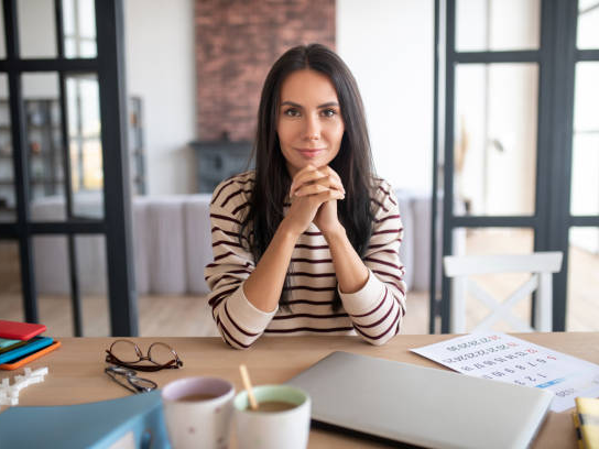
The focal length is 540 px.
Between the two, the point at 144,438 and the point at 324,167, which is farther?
the point at 324,167

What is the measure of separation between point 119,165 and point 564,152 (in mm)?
1519

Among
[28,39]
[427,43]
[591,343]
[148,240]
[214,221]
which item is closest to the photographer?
[591,343]

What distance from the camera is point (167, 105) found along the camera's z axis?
6.96 meters

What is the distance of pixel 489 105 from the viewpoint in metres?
5.16

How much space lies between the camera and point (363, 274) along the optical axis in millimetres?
1045

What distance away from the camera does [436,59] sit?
1854mm

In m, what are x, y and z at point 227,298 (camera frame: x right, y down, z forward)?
(-0.14, 0.15, 1.07)

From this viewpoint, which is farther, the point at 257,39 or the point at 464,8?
the point at 257,39

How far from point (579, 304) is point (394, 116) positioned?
12.5 feet

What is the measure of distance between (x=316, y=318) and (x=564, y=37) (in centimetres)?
132

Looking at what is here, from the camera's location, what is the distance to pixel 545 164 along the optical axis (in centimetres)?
188

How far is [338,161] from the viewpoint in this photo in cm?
130

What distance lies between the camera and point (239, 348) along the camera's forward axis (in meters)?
0.98

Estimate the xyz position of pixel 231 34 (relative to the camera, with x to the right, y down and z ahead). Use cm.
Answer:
(-86, -240, 677)

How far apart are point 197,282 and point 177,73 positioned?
398 cm

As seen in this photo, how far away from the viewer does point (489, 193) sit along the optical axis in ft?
20.9

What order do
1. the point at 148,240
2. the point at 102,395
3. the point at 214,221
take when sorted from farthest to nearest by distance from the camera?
the point at 148,240 → the point at 214,221 → the point at 102,395

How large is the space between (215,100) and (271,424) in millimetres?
6730

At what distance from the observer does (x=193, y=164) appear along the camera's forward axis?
7.06 metres

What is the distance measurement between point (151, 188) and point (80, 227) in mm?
5421

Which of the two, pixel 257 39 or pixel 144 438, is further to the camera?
pixel 257 39

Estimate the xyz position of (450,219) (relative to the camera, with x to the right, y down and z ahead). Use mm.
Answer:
(537, -18, 1914)
